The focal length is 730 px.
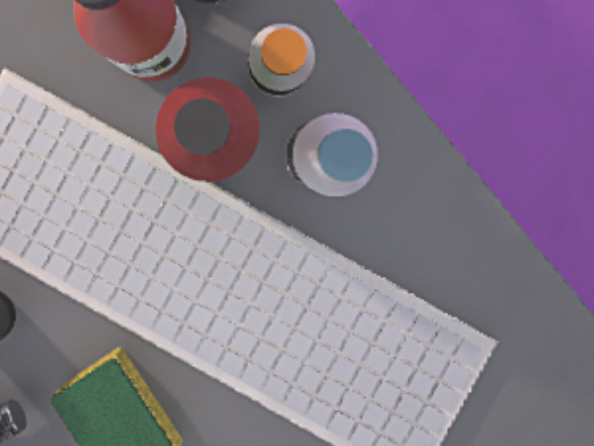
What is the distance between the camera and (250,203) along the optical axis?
0.577m

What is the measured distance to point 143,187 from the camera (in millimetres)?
556

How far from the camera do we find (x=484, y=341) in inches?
23.03

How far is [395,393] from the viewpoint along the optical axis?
0.581m

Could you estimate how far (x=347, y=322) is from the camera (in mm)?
573

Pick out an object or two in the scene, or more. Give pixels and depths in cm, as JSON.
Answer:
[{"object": "keyboard", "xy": [210, 278], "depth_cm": 56.3}, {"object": "bottle", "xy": [125, 10], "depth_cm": 37.0}, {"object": "sponge", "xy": [117, 423], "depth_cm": 55.0}]

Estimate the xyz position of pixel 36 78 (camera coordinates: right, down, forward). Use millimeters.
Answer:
(-206, -114, 555)

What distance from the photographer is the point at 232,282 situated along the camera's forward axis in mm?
567

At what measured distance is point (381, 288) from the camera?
1.889 ft

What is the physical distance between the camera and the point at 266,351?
22.49 inches

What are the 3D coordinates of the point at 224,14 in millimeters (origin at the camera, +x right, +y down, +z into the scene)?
(-57, -163, 561)
